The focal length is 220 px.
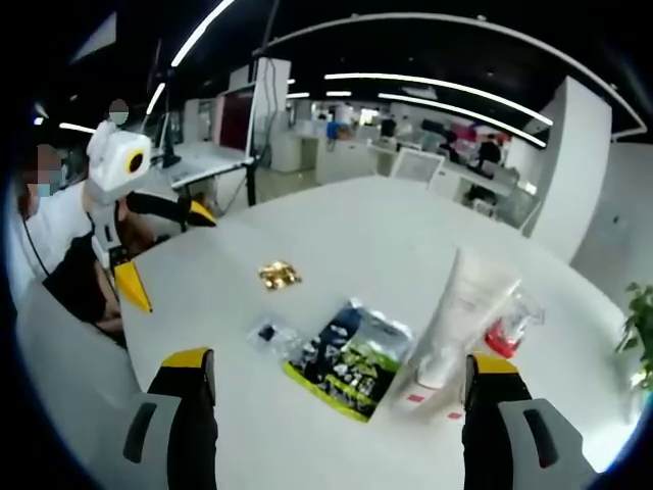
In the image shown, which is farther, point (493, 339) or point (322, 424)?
point (322, 424)

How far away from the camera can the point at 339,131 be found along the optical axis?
99.98 inches

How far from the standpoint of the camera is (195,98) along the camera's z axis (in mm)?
2361

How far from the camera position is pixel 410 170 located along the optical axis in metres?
1.644

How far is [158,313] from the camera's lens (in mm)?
249

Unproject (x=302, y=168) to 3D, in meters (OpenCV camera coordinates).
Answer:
(-0.626, -1.412, 3.338)

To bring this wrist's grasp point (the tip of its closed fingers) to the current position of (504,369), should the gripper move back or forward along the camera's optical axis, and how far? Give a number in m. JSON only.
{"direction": "back", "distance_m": 0.061}

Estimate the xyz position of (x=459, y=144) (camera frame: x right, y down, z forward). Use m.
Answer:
(2.167, -2.001, 3.127)

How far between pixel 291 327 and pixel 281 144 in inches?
134.83

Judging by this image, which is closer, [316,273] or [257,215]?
[316,273]

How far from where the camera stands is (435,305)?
0.346 metres

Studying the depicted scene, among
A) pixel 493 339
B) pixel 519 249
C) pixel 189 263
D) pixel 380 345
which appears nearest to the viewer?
pixel 493 339

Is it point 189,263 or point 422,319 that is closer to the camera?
point 422,319

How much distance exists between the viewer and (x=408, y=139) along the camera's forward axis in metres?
3.433

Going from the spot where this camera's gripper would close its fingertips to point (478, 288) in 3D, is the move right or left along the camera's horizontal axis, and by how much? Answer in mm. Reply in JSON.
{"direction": "right", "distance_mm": 97}

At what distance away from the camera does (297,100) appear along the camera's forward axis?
3.432 m

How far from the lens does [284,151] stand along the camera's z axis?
305.4 centimetres

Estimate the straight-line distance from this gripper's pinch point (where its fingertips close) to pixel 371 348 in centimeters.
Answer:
15.7

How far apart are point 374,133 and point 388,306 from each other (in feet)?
10.402

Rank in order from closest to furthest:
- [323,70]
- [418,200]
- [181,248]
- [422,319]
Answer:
[422,319] → [181,248] → [418,200] → [323,70]

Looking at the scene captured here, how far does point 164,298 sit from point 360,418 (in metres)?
0.354

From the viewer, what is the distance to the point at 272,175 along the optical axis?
122.66 inches

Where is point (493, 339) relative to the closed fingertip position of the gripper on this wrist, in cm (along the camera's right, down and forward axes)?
(12.2, 1.9, 1.6)

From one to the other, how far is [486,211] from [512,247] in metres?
1.689

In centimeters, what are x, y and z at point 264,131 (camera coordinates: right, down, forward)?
(-134.1, -218.5, 321.2)

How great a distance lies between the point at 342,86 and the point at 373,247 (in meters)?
4.535

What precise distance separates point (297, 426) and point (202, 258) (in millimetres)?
358
